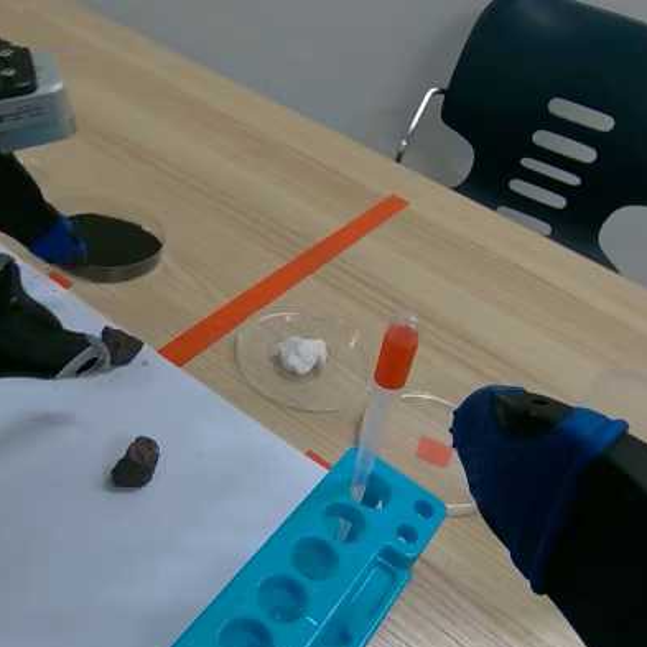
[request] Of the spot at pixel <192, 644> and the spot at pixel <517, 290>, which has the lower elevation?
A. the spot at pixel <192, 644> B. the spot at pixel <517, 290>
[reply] B
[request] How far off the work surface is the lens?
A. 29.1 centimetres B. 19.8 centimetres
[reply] A
